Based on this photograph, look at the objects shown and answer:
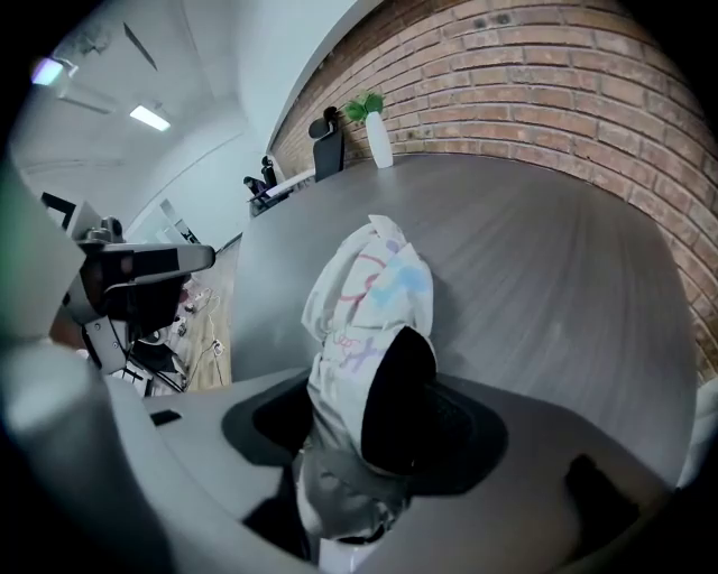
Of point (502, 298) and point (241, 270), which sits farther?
point (241, 270)

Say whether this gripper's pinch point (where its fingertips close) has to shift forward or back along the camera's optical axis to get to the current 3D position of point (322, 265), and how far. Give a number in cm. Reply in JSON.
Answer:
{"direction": "forward", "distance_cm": 12.4}

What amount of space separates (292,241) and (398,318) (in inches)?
12.34

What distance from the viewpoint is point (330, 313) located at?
10.7cm

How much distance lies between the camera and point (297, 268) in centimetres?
24.8

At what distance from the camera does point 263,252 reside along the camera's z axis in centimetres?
34.9

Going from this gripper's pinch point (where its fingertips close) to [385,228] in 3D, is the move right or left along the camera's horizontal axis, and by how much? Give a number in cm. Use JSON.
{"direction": "right", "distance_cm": 2.4}

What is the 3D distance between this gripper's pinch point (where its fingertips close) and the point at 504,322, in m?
0.121

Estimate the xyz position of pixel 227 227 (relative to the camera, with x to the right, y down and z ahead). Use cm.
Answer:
(-318.5, -141.7, 324.6)

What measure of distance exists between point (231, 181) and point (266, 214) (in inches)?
149.36

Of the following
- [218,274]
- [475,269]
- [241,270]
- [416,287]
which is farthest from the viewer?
[218,274]

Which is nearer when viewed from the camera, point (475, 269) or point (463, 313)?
point (463, 313)

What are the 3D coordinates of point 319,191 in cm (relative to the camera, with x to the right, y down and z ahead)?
(-16.7, -37.4, 59.7)

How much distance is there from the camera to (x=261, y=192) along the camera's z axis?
8.738 feet

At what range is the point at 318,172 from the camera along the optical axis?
112.9cm

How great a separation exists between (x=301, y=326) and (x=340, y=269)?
9.3 centimetres

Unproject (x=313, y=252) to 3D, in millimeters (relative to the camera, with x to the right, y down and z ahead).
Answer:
(-79, -55, 265)

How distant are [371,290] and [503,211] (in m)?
0.254

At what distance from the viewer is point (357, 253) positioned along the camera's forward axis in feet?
0.372

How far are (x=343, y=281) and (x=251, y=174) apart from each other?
4.458 metres

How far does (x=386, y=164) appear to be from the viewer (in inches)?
21.60

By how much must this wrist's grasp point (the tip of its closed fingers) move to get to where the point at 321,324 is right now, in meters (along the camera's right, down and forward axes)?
(-0.020, -0.028, 0.002)

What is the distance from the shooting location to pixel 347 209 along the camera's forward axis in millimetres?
352

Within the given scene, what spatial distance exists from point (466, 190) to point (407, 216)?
0.485 ft

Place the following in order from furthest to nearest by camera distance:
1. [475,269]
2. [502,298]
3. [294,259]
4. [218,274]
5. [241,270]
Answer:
[218,274]
[241,270]
[294,259]
[475,269]
[502,298]

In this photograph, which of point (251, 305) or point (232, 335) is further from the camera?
point (251, 305)

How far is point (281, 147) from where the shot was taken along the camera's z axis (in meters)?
2.128
